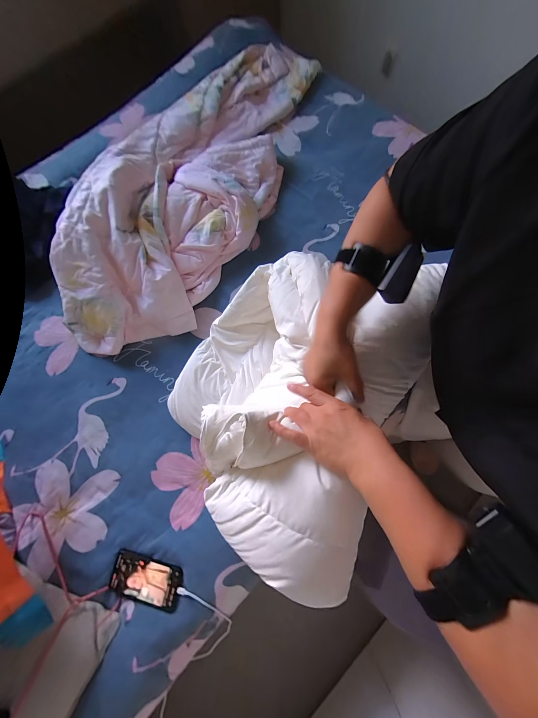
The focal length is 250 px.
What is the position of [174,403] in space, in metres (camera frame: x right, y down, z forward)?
(-0.234, 0.110, 0.614)

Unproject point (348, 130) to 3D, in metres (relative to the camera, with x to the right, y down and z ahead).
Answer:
(0.281, -0.804, 0.873)

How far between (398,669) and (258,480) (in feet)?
3.27

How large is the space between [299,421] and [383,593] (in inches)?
23.62

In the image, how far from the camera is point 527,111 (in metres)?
0.15

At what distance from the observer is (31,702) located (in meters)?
0.46

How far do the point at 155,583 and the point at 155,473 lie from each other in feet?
0.75

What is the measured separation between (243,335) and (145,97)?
102.1cm

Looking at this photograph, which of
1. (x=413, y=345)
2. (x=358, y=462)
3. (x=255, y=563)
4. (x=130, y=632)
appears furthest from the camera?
(x=130, y=632)

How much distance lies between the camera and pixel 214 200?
73.2 centimetres

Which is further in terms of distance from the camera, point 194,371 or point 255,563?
point 194,371

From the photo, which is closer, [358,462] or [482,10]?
[358,462]

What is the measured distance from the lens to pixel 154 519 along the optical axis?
0.61 meters

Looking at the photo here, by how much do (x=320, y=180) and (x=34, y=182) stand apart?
3.174 ft

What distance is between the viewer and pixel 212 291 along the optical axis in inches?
29.04

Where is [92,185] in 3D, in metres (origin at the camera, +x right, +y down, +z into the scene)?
(-0.470, -0.461, 0.661)

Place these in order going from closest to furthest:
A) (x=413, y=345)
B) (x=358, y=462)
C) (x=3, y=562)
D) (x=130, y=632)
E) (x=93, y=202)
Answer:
(x=358, y=462) < (x=413, y=345) < (x=3, y=562) < (x=130, y=632) < (x=93, y=202)

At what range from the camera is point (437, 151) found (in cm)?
23.5

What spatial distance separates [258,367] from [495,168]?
1.612 ft

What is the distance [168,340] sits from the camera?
2.369ft

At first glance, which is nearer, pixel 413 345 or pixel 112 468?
pixel 413 345

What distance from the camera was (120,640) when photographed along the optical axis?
0.53m

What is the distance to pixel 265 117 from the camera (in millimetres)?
874
